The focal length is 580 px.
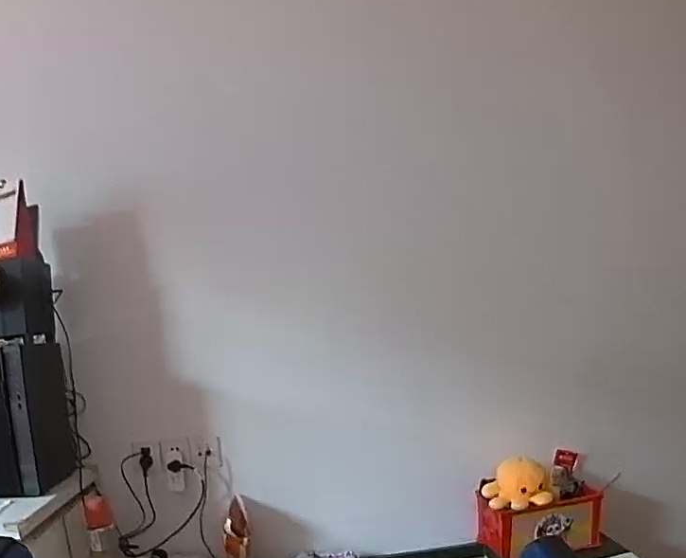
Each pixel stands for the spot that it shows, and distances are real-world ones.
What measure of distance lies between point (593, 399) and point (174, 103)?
1.540 m

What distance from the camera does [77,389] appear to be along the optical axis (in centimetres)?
149.8

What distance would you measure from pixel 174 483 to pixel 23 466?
0.455 metres

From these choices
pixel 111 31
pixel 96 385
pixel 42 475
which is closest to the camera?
pixel 42 475

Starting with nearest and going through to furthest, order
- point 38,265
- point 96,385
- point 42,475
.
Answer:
point 42,475, point 38,265, point 96,385

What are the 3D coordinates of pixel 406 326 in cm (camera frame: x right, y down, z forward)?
(17.7, 12.9, 162.1)

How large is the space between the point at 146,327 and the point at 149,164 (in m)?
0.474

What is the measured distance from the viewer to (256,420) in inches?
60.78

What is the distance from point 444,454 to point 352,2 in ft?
4.639

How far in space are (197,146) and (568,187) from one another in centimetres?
113.1

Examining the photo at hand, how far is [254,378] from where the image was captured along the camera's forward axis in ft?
5.108

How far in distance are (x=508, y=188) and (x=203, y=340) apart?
3.287 feet

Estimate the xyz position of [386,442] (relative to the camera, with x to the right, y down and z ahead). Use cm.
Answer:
(12.6, 45.0, 157.4)

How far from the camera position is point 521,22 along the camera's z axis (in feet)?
5.913

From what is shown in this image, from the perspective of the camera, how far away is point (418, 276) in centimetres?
164.4

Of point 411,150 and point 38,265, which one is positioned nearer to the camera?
point 38,265

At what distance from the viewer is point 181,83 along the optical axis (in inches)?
64.83

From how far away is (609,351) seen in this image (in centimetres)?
168.5

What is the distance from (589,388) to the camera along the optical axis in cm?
166.2

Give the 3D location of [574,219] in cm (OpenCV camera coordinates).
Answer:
(72.6, -20.4, 172.6)

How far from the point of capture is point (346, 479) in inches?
61.01

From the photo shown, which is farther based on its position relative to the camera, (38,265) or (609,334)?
(609,334)
